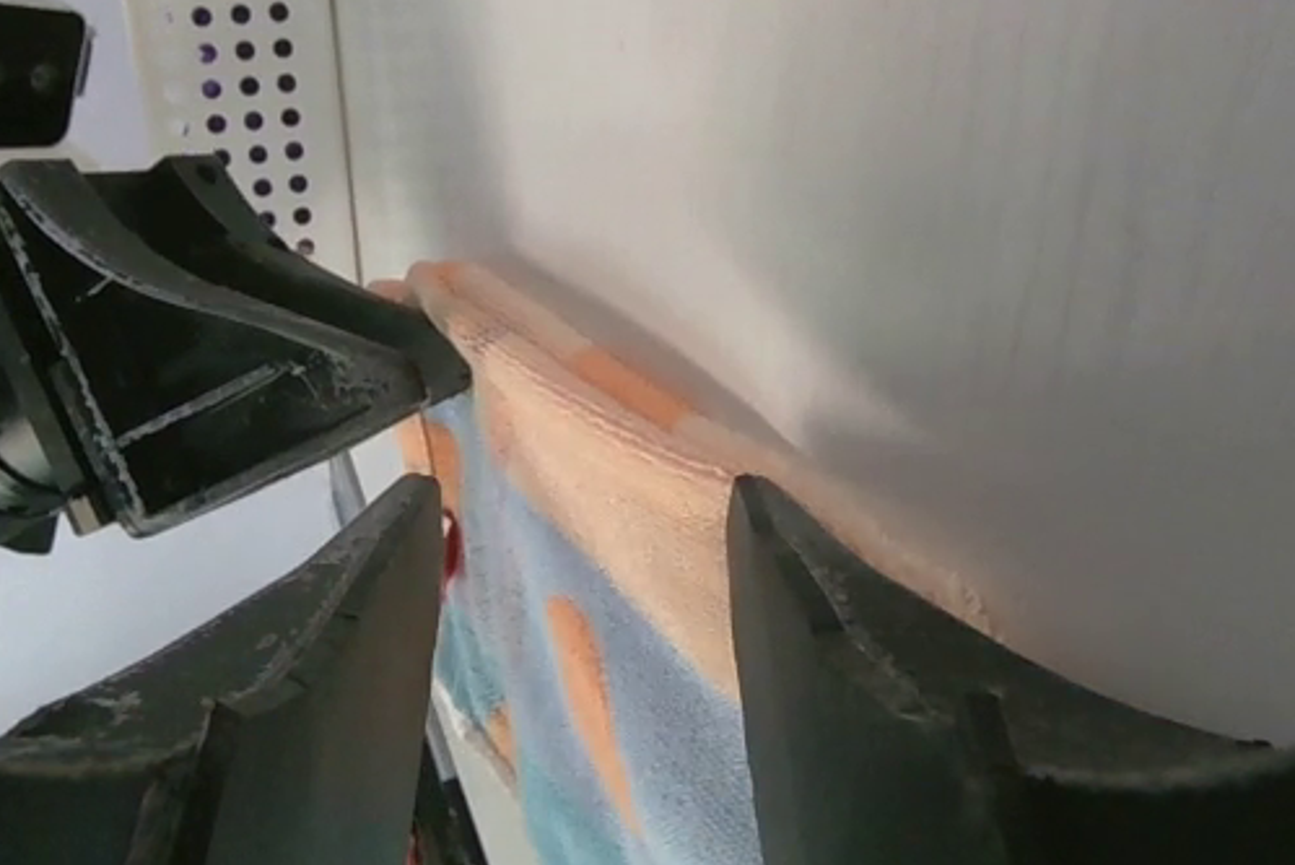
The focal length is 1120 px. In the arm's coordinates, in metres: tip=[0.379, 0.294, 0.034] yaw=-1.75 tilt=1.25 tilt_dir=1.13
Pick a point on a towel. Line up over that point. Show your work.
Towel: at (585, 468)
Spot straight below the gripper: (696, 468)
Error right in the image ≈ -0.031 m
Error up in the image ≈ -0.025 m
Image right, in the arm's axes = (cos(yaw), sin(yaw)) = (cos(-1.75), sin(-1.75)) = (-0.178, -0.984)
Image up, in the arm's axes = (-sin(yaw), cos(yaw)) = (0.984, -0.178)
Move = error right · image right + error up · image up = -0.031 · (-0.178, -0.984) + (-0.025) · (0.984, -0.178) = (-0.019, 0.035) m
Goal = tip + move = (0.379, 0.294) + (-0.019, 0.035) = (0.360, 0.329) m
Distance to move = √((-0.019)² + 0.035²) = 0.040 m
Lined up before the move (within 0.02 m)? 0.040 ≥ 0.02, so no
